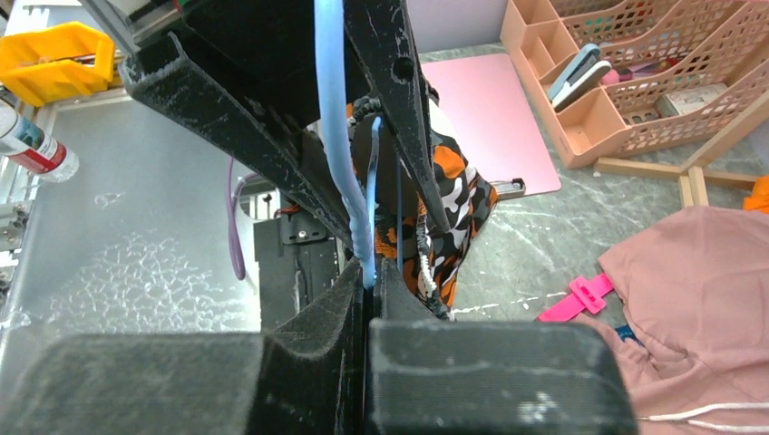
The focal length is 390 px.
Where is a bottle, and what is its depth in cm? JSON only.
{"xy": [41, 154], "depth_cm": 61.3}
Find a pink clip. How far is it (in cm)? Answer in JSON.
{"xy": [588, 290], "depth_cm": 54.6}
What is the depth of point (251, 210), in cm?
63.0
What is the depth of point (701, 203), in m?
0.565
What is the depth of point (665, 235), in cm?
55.9
